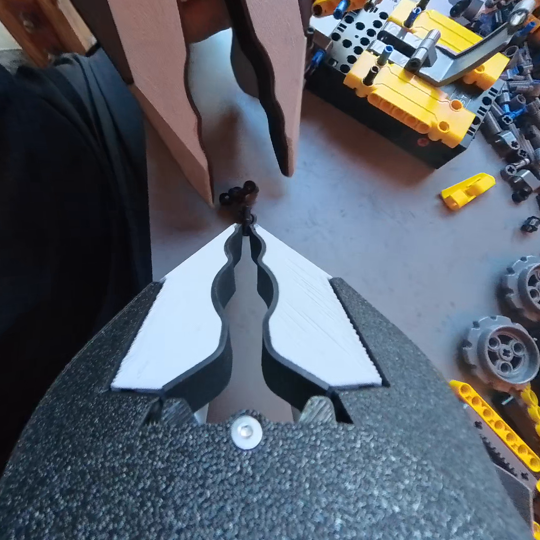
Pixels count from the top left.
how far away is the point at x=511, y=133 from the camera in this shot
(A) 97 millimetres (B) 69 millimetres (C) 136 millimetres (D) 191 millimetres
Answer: D
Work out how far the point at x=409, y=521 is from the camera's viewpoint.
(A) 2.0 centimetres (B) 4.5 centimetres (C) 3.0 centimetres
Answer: B
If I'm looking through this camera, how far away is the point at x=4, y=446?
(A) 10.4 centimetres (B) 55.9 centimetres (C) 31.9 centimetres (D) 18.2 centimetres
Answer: D
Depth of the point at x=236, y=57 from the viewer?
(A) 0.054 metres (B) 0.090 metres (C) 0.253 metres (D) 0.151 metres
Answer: D
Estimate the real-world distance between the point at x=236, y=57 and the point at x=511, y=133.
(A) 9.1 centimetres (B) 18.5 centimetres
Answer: B
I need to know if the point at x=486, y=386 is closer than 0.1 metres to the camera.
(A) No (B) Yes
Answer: A
